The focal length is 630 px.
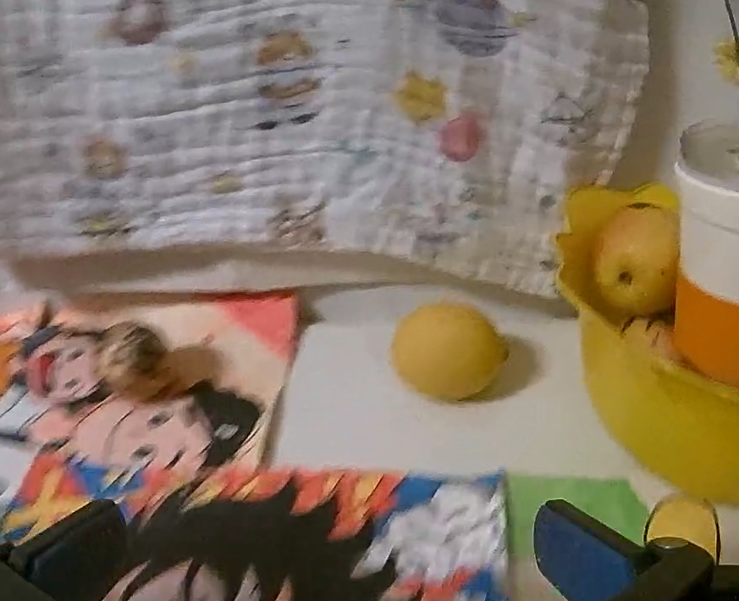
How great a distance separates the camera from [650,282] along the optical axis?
0.293m

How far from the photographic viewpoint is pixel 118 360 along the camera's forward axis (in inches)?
14.08

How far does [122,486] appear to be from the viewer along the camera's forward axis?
31.4 cm

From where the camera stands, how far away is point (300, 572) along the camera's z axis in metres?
0.263

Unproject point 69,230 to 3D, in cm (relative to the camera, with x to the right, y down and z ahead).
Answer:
(-19.0, -4.8, 37.2)

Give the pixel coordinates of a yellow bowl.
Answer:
(738, 438)

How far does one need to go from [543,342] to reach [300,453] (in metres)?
0.170

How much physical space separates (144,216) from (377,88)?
166mm

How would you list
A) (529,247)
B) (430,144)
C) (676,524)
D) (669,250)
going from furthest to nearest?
(529,247) > (430,144) > (669,250) > (676,524)

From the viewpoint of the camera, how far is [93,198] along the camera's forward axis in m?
0.370

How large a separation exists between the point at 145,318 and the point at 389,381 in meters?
0.188

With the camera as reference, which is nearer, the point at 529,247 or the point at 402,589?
the point at 402,589

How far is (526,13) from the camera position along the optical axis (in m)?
0.291

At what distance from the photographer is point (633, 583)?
0.247ft

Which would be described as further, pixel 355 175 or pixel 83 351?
pixel 83 351

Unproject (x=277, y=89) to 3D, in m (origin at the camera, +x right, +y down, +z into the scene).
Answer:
(-0.050, -0.118, 0.336)

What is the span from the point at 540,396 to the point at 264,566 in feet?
0.605

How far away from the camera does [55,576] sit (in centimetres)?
8.8
